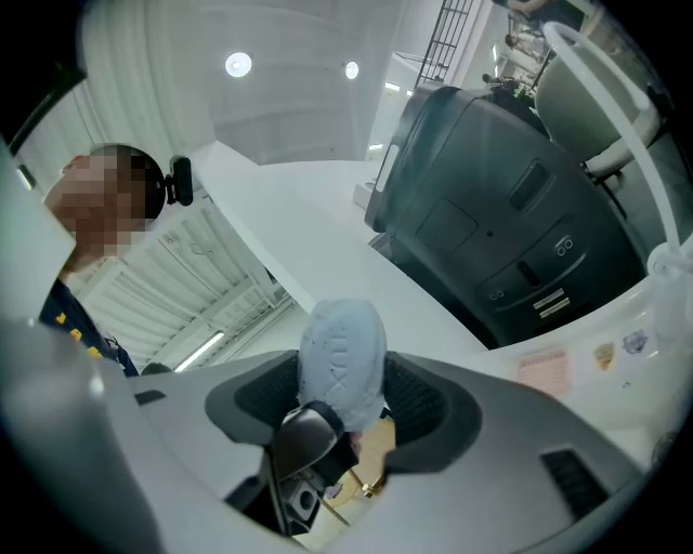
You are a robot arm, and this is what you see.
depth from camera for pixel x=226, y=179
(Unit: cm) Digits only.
56
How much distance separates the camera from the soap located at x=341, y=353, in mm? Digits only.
89
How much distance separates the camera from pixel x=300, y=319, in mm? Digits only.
3705
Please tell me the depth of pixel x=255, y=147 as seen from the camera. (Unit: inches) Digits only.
101
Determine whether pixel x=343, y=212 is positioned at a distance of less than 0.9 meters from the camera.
No.
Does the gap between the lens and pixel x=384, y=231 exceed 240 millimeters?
Yes.
